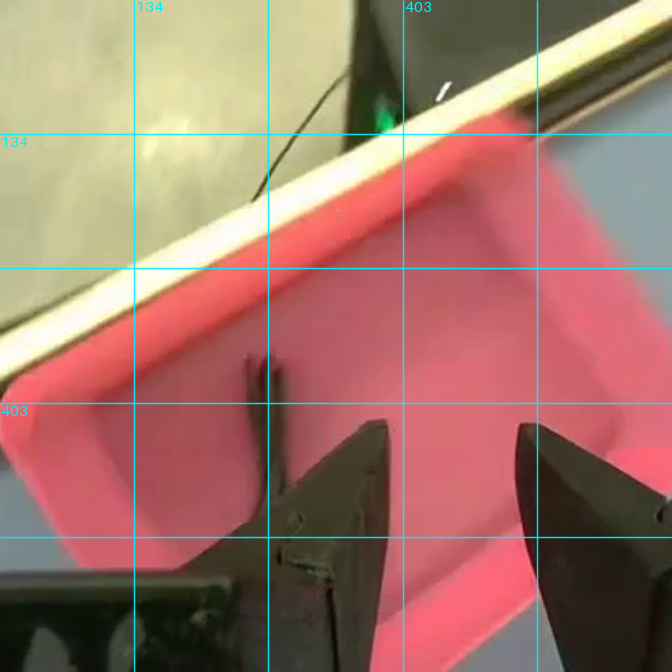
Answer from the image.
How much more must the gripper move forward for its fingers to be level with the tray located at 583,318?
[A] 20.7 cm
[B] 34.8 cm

A

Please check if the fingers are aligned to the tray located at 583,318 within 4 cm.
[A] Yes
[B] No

B

